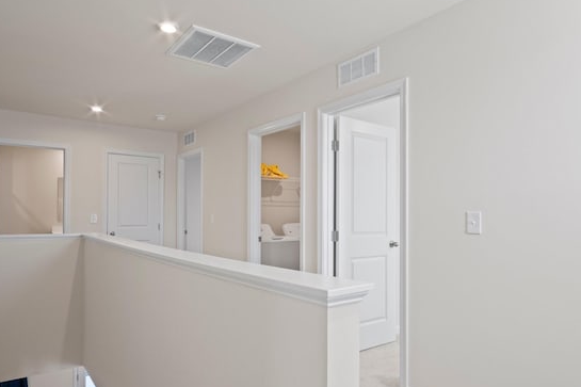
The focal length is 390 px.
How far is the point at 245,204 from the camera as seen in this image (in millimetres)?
4314

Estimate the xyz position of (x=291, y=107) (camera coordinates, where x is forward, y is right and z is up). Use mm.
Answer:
(3699, 9, 807)

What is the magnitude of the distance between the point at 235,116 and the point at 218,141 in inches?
19.2

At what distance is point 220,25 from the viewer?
103 inches

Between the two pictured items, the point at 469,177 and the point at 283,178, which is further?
the point at 283,178

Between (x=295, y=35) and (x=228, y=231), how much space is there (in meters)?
2.52

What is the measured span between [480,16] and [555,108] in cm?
69

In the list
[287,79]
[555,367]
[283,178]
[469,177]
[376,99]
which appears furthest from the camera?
[283,178]

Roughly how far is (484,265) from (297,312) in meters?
1.37

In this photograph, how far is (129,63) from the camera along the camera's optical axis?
128 inches

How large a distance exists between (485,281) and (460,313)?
0.82 ft

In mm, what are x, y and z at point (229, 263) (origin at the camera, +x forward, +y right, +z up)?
(1698, -265, -306)

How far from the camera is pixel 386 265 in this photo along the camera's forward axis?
3.71 meters

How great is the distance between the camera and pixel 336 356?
3.79ft

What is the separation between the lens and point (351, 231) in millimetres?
3401

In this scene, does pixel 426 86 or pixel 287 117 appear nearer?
pixel 426 86

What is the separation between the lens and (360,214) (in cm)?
349

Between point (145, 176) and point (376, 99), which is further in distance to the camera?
point (145, 176)

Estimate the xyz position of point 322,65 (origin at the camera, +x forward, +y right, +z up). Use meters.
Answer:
(3.28, 0.26, 1.06)

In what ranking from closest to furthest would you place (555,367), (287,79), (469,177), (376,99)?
(555,367), (469,177), (376,99), (287,79)

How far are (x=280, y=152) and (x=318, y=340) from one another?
466cm

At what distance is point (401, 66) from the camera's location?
105 inches

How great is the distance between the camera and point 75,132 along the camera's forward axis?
5.17 metres
